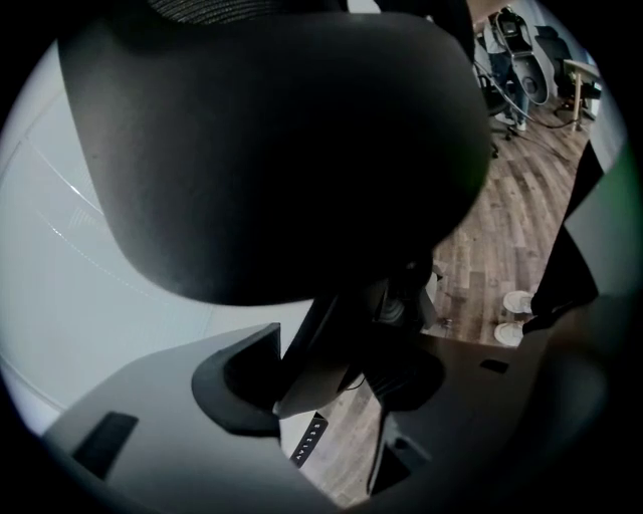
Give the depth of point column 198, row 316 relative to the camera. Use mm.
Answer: 522 mm
